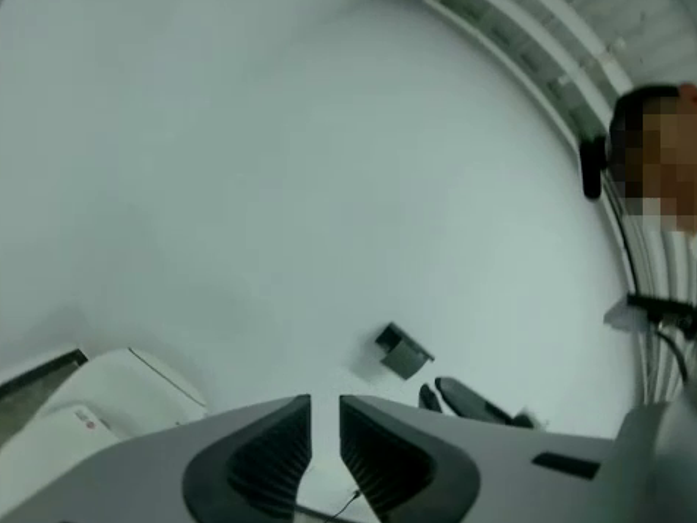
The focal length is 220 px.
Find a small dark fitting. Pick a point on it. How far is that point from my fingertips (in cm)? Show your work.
Where the fingertips would meet: at (345, 396), depth ≈ 11.0 cm
Small dark fitting: at (403, 350), depth ≈ 70.2 cm
Forward = object depth - fingertip depth = 70.2 - 11.0 = 59.2 cm
Right of the fingertips ≈ 23.5 cm
Down from the fingertips ≈ 13.3 cm
Total distance = √(forward² + right² + down²) = √(59.2² + 23.5² + 13.3²) = 65.1 cm
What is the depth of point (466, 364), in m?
0.827
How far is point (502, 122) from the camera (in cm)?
73.7
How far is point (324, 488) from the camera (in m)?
0.850
